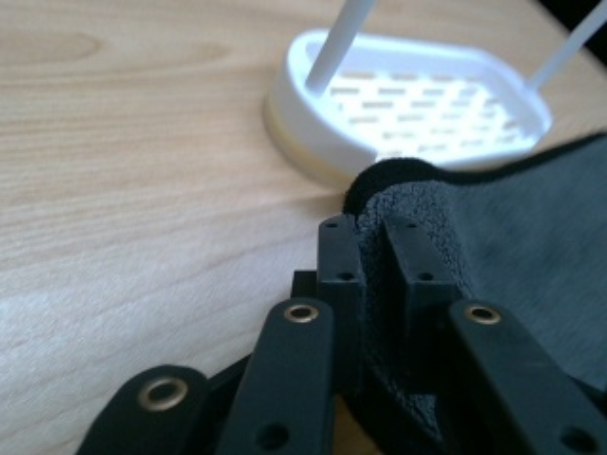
The distance from the white slotted rack at [408, 101] to the surface at [213, 67] is 9.0 centimeters.
The distance between the camera and the white slotted rack at [408, 101] comes out to 19.4 centimeters.
The real-world distance between the surface at [478, 80] and the surface at [501, 289] is approximately 14.5 centimeters.
The surface at [213, 67] has a depth from the camera of 17.0 centimeters.
The estimated distance from the surface at [128, 228] to the surface at [374, 148] is 8.2 centimeters.
